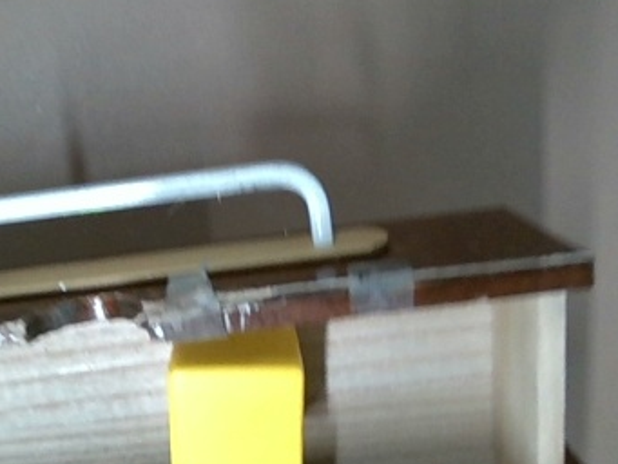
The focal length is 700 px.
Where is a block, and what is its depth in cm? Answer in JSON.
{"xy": [238, 405], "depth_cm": 25.7}
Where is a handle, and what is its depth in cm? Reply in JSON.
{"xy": [102, 200], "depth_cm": 25.0}
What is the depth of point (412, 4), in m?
0.375
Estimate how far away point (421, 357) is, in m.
0.301
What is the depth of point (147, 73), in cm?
39.0
